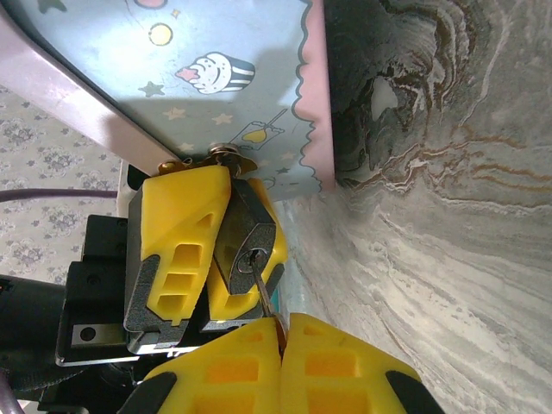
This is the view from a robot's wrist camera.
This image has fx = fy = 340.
- Find the distance between pixel (222, 189) and the camera. Use meters. Reply in plain English.
- Approximately 0.112 metres.
- Estimate depth: pixel (385, 321). Use meters. Reply in plain English.
- It's roughly 0.170 metres from the lens.
- Pixel (161, 343) and pixel (379, 312): which one is nearer to the camera? Reply in plain English.
- I'd say pixel (161, 343).
- I want the depth gap: how far behind pixel (370, 349) is pixel (419, 210)? Use meters. Reply in plain English.
- 0.059 metres farther.
- Depth to pixel (104, 124), please. Use meters. Reply in plain English.
- Around 0.098 metres.
